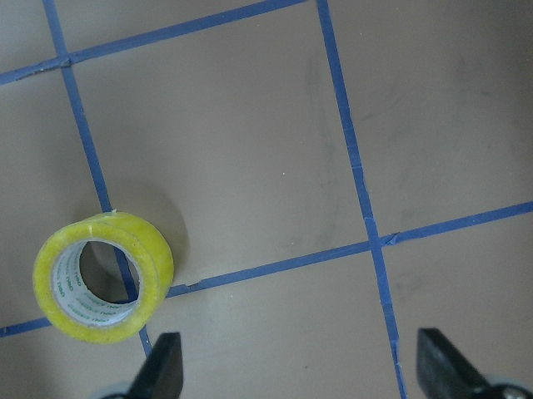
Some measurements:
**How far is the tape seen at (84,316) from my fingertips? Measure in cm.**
About 27.2 centimetres.

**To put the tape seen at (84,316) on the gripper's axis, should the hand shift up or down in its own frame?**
Down.

